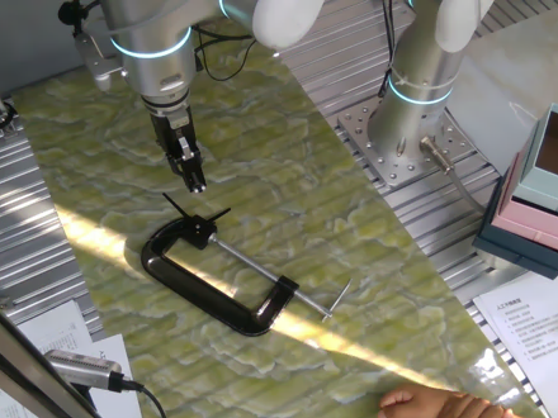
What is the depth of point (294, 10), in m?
0.66
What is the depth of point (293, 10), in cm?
65.9
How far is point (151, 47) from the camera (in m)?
0.71
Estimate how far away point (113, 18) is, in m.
0.68
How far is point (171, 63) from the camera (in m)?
0.74
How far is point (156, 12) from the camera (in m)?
0.67
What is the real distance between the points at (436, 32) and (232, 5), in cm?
43.2
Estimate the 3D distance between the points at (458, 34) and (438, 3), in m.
0.08
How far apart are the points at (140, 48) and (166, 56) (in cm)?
3.7
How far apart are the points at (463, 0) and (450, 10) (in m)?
0.02
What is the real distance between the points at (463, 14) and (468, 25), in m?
0.04
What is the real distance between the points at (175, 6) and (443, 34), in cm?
48.9
